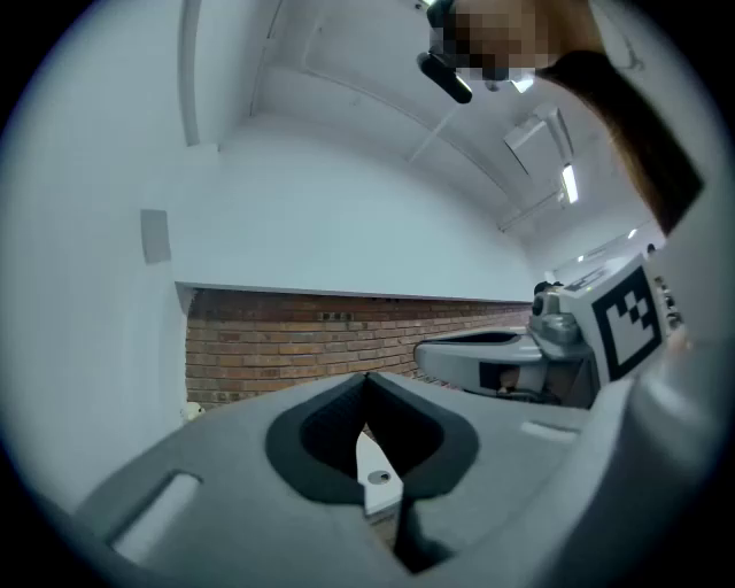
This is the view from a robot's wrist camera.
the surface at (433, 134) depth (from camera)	1.4m
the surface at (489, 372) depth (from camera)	0.1m
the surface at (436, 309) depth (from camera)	1.4m
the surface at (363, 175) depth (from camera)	1.3m
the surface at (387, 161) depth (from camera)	1.6m
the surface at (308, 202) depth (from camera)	1.0m
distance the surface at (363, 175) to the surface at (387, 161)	0.5m
